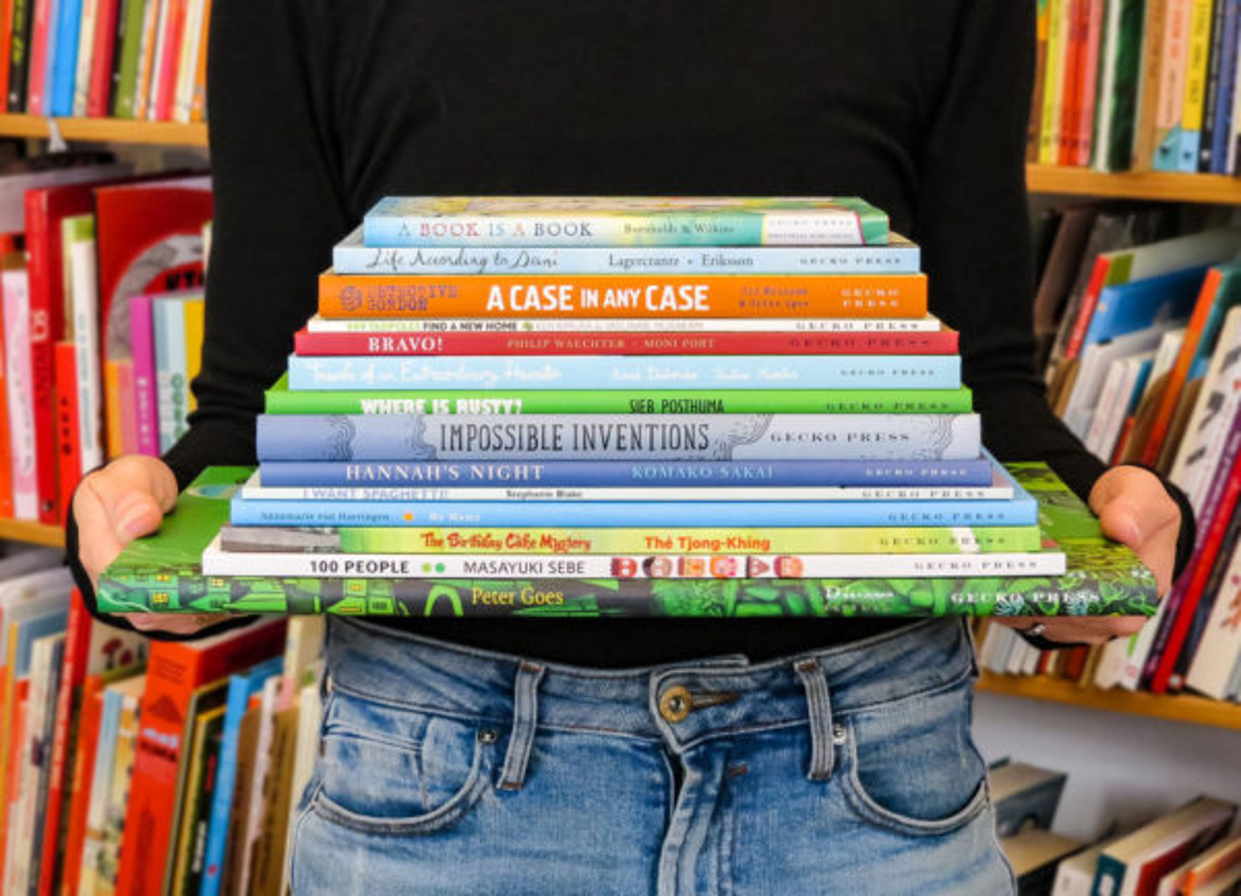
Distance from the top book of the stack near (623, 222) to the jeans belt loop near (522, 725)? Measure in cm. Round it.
roughly 23cm
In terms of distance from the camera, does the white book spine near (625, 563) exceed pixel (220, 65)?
no
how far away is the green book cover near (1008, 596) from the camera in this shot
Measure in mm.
roughly 769mm
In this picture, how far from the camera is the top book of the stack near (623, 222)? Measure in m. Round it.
roughly 0.79m
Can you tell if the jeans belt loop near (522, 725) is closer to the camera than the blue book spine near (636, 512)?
no
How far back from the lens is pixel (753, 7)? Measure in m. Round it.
roughly 0.97m
